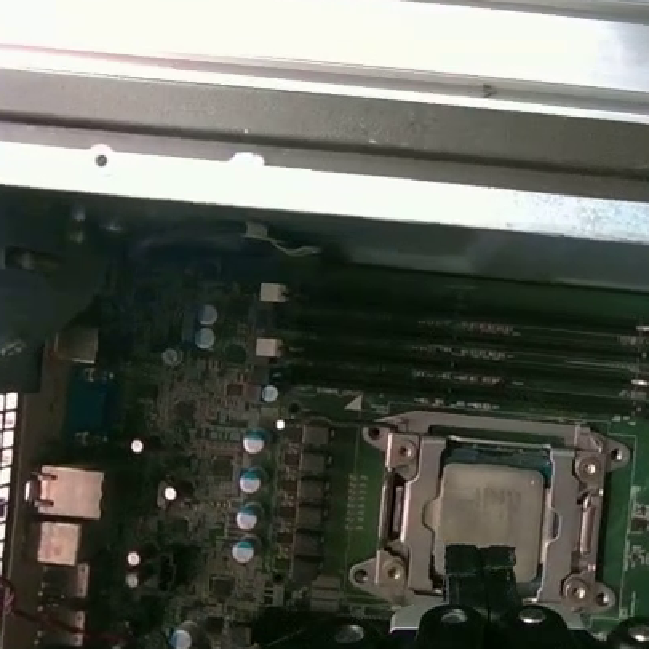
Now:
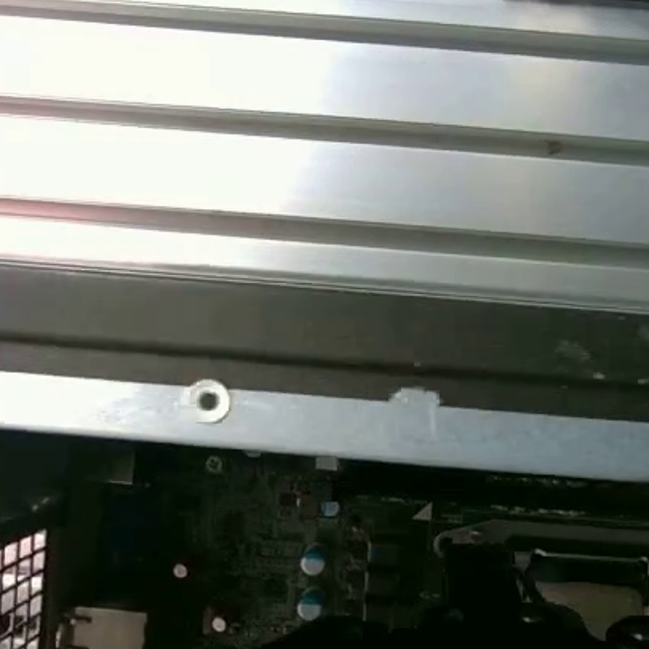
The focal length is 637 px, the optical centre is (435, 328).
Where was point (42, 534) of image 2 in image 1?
[14, 396]
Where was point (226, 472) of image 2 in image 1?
[181, 364]
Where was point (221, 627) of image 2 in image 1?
[172, 495]
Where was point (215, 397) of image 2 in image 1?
[105, 158]
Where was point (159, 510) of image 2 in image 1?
[121, 397]
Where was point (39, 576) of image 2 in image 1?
[10, 432]
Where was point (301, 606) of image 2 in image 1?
[243, 481]
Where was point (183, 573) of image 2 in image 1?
[139, 447]
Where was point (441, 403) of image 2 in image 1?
[265, 163]
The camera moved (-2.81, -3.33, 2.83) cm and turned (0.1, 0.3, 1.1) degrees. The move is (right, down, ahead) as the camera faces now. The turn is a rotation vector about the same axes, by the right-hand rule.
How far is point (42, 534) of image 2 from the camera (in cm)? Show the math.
In image 1: (14, 396)
Lens distortion: small
Without the rotation = (14, 396) rotated by (-0.1, -0.3, -1.1) degrees = (11, 405)
Disparity in y = 405 - 534 = -129 px
Pixels from centre = 405 - 328 = 77 px
Depth = (focal length * move down - pixels from centre * move ahead) / disparity = (637 * (-3.33) - 77 * 2.83) / (-129) = (-2121.21 - 217.91) / (-129) = -2339.12 / (-129) = 18.1 cm
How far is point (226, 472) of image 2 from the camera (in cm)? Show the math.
In image 1: (181, 364)
Lens distortion: small
Without the rotation = (181, 364) rotated by (-0.1, -0.3, -1.1) degrees = (178, 370)
Disparity in y = 370 - 472 = -102 px
Pixels from centre = 370 - 328 = 42 px
Depth = (focal length * move down - pixels from centre * move ahead) / disparity = (637 * (-3.33) - 42 * 2.83) / (-102) = (-2121.21 - 118.86) / (-102) = -2240.07 / (-102) = 22.0 cm
